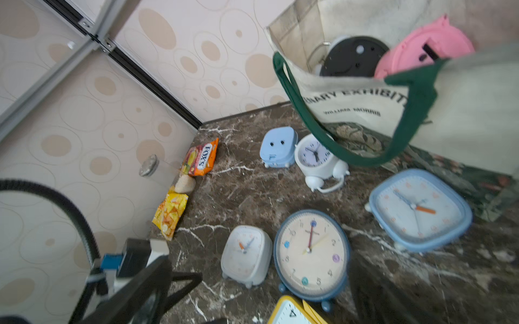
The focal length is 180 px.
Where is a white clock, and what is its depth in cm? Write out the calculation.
Position in the image: (319, 164)
Edge pixels: (295, 148), (341, 187)
Size in the image = √((341 - 295)² + (187 - 148)²) = 60 px
Physical size ≈ 11.5 cm
Distance = focal length × physical size / size in the image = 180 × 11.5 / 60 = 34.5 cm
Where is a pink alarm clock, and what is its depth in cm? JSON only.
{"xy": [436, 41], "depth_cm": 22.8}
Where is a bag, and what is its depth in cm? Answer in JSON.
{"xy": [433, 118], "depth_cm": 17.7}
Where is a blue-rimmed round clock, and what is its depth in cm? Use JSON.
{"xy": [312, 251], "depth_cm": 29.2}
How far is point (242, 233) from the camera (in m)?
0.378
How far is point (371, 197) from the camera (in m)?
0.276
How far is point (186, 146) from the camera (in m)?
0.831
